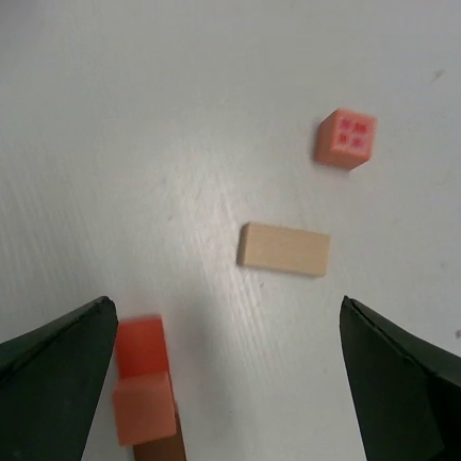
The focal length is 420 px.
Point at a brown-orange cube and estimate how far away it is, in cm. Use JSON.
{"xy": [345, 138], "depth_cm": 27.9}
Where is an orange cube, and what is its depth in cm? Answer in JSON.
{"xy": [142, 398], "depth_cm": 21.8}
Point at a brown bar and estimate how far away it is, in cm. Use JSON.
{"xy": [161, 458], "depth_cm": 24.8}
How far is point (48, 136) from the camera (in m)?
0.269
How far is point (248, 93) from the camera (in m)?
0.297
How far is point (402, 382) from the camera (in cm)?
9.3
